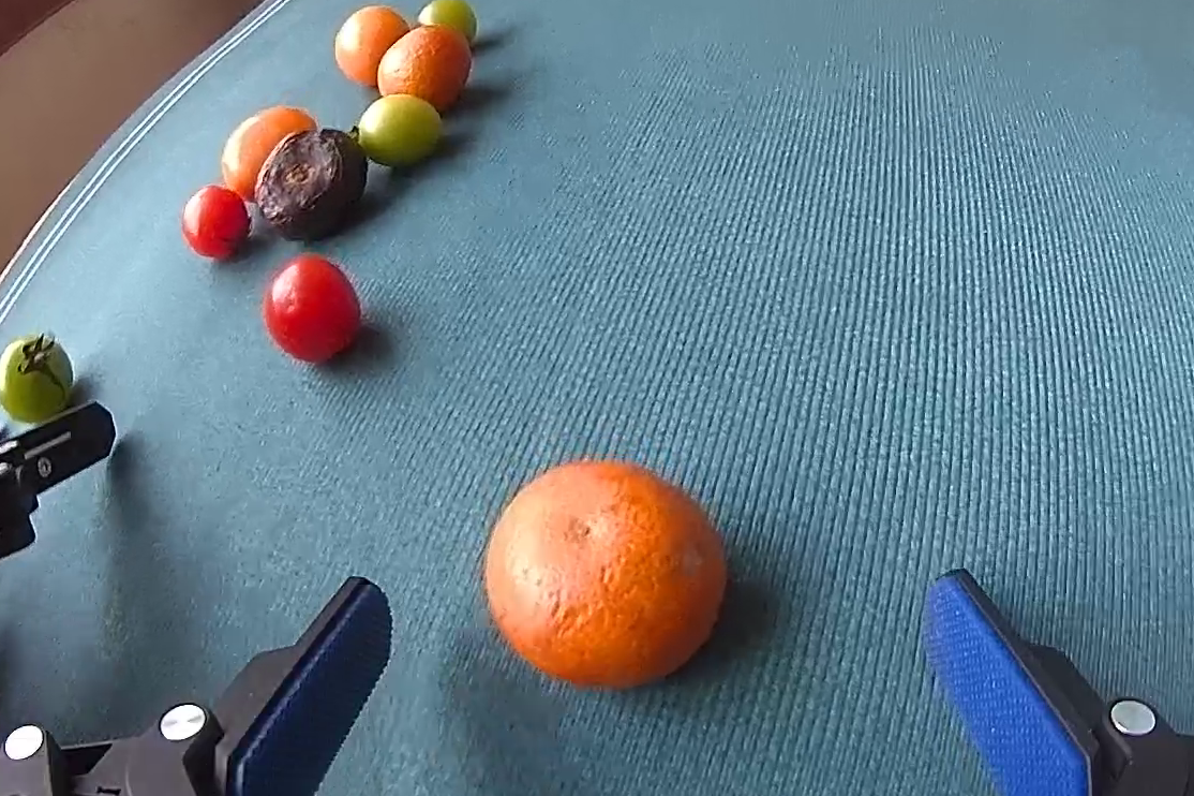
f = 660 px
The red tomato at (313, 315) sits 15.6 centimeters from the camera.
The orange at (605, 566) sits 9.5 centimeters from the camera.
The dark wrinkled fruit sits 19.4 centimeters from the camera.
The orange at (605, 566) has a width of 3.8 centimeters.
